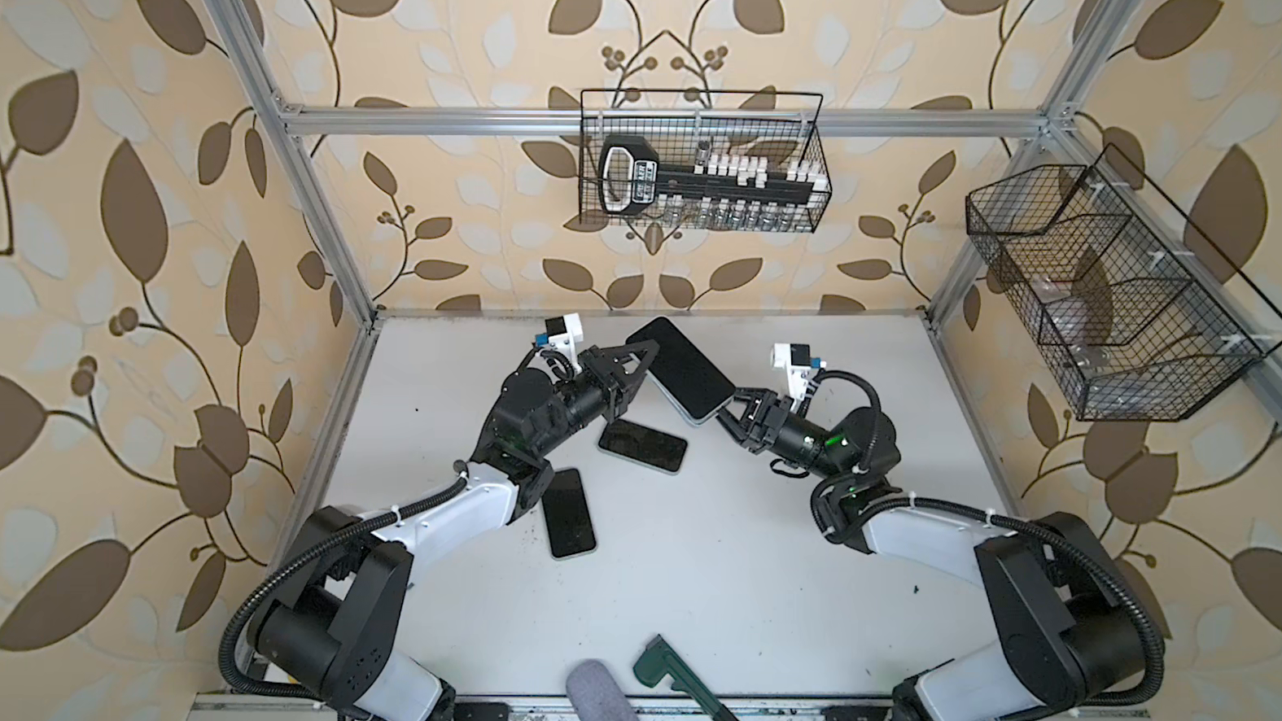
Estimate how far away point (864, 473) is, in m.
0.641
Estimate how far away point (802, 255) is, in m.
1.154
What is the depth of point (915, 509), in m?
0.611
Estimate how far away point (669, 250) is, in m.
1.143
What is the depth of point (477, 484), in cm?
60.6
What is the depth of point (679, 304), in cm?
124.6
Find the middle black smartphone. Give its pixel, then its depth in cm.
(615, 431), 104.6 cm
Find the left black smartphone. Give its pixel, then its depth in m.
(566, 507), 0.951 m
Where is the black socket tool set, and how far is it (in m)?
(714, 190), 0.850 m
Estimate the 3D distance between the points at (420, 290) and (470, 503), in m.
0.756
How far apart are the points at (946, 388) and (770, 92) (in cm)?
62.6
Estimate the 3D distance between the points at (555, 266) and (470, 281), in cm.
17.7
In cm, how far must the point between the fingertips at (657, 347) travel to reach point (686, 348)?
3.7
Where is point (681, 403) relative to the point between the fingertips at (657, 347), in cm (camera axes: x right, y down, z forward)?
2.6, 6.9, -4.3
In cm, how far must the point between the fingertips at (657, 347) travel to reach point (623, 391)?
8.7
